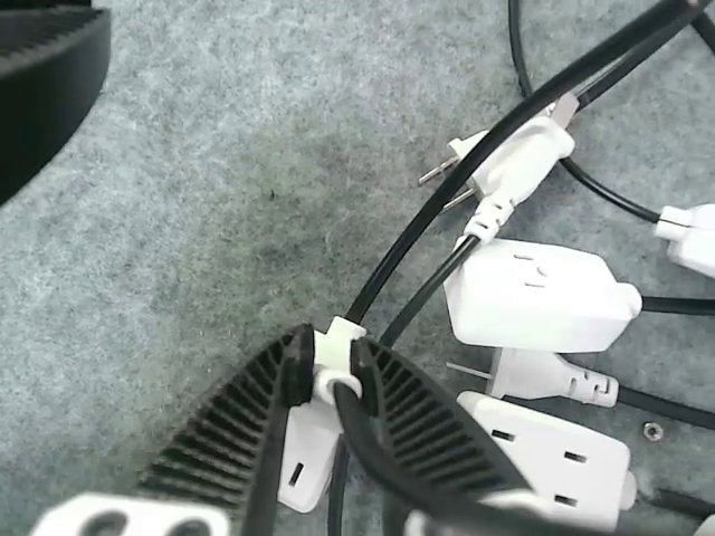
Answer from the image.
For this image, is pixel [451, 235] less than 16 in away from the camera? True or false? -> True.
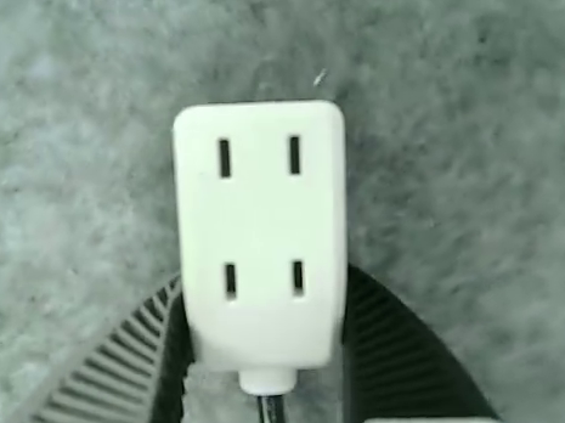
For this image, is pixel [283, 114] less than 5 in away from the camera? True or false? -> True.
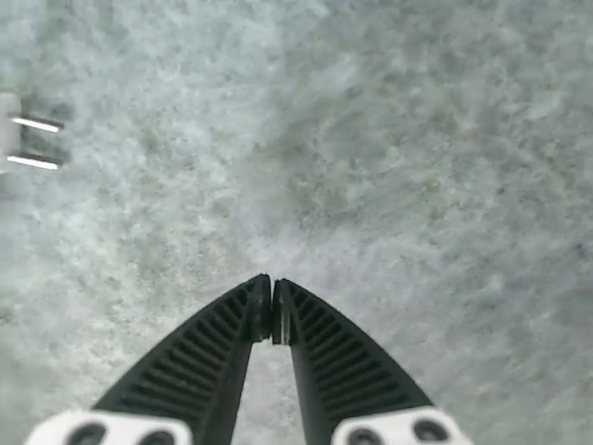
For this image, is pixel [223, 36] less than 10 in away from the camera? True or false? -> True.
